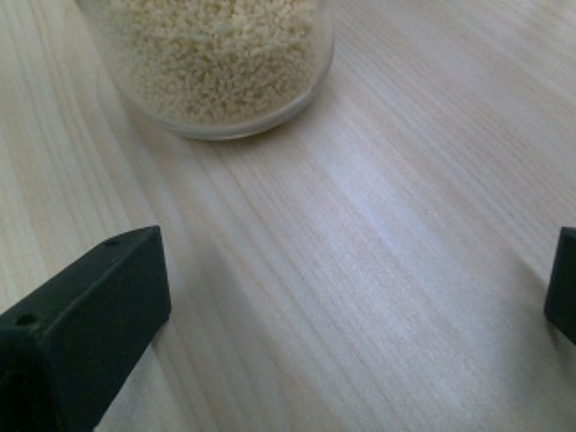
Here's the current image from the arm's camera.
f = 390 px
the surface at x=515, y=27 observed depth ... 4.2 inches
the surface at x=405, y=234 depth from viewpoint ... 3.1 inches
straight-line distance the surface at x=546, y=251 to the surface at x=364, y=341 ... 1.7 inches
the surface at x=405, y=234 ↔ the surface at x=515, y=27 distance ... 3.0 inches
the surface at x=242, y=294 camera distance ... 3.0 inches
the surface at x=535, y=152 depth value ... 3.4 inches
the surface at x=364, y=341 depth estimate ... 2.8 inches
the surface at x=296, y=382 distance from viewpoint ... 2.7 inches
